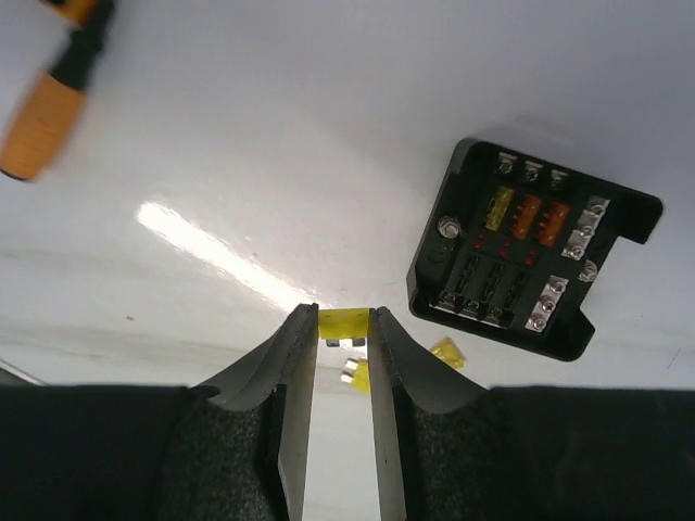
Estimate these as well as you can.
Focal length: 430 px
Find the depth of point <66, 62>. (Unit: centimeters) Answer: 19.4
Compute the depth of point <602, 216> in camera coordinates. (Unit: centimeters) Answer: 18.7
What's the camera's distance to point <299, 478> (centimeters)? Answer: 8.9
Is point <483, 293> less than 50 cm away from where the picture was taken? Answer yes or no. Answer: yes
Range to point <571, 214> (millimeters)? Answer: 186
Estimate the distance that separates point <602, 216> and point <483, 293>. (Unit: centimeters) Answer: 6.1
